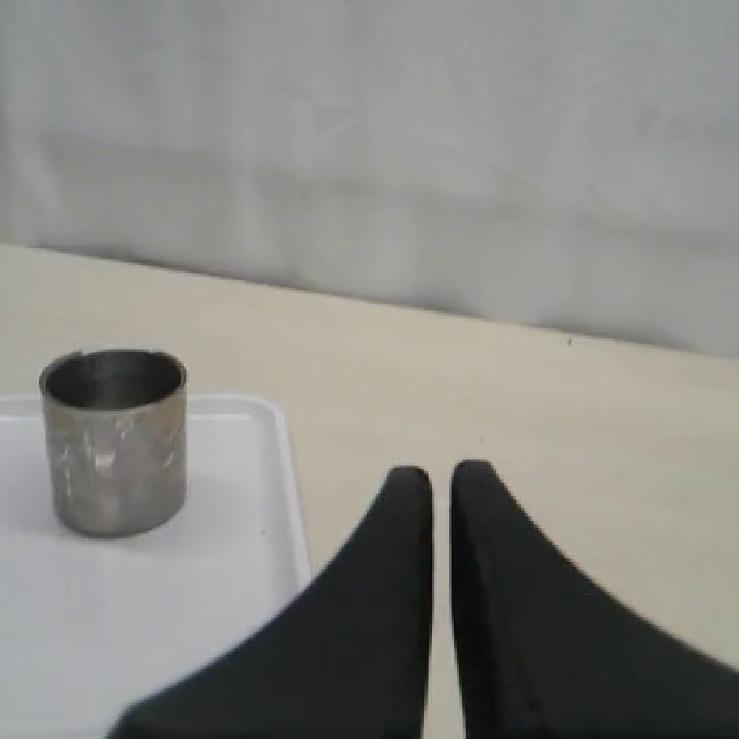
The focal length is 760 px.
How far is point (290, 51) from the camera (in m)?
0.669
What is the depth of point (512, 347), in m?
0.699
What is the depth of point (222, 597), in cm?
38.9
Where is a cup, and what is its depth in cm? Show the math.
Position in the image: (115, 442)
Opposite edges: (113, 350), (113, 536)
Apparent size = 536 − 350 = 186 px
True size ≈ 10.4 cm
Distance = focal length × true size ÷ apparent size = 760 × 10.4 ÷ 186 = 42.5 cm
